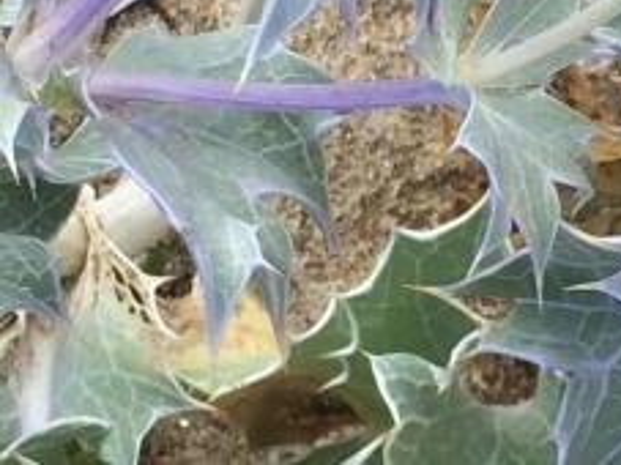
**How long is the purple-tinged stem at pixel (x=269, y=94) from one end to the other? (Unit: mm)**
34 mm

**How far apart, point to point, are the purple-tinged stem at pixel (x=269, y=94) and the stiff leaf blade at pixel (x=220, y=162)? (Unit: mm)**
13 mm

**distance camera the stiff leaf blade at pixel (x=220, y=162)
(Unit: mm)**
255 mm

